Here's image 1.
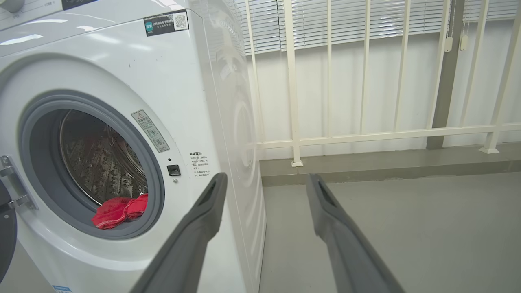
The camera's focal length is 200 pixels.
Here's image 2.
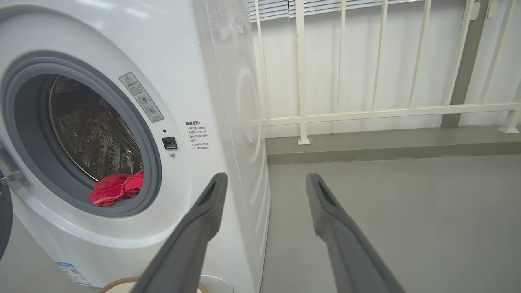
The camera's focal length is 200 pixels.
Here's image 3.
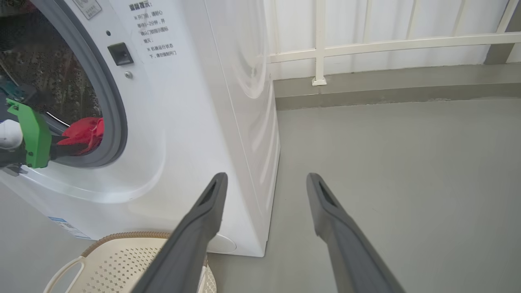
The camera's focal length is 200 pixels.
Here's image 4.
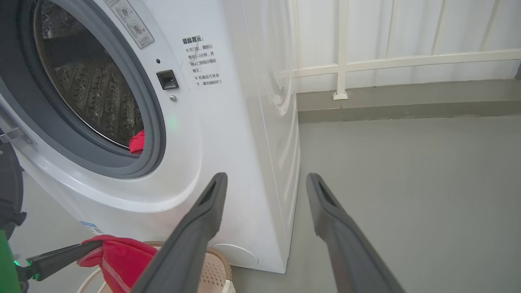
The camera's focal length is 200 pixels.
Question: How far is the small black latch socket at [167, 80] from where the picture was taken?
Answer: The small black latch socket at [167, 80] sits about 0.242 m away.

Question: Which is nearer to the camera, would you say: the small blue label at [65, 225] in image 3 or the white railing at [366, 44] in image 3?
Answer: Going with the small blue label.

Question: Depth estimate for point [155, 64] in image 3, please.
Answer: Its depth is about 0.200 m.

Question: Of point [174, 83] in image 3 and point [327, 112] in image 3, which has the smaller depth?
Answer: Point [174, 83] in image 3 is closest.

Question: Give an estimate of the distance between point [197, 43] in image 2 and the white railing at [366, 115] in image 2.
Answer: About 1.154 m apart.

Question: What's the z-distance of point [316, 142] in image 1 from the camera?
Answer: I'd estimate 1.287 m.

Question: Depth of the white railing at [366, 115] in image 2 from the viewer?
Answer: The depth is 1.157 m.

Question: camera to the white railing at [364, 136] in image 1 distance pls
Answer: It's 1.229 m away.

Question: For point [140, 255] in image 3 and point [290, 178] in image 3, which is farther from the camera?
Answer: It's point [290, 178] in image 3.

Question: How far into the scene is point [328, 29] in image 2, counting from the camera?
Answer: 1.076 m, roughly.

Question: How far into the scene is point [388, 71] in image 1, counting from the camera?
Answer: It's roughly 1.134 m from the lens.

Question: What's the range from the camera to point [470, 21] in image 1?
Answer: Approximately 0.930 m.

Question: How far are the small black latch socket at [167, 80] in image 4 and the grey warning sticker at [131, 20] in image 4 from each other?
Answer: Close to 0.068 m.

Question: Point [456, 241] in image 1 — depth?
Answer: Roughly 0.692 m from the viewpoint.

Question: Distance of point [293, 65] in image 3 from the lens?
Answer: Somewhere near 1.123 m.

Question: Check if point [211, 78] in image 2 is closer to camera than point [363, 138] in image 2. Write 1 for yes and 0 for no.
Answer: 1

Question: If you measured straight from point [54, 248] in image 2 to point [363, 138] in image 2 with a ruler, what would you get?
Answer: roughly 1.475 m

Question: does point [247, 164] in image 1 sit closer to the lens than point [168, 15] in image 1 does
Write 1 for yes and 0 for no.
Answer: 0

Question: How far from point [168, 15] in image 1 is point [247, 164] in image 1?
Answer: Roughly 0.385 m in a straight line.

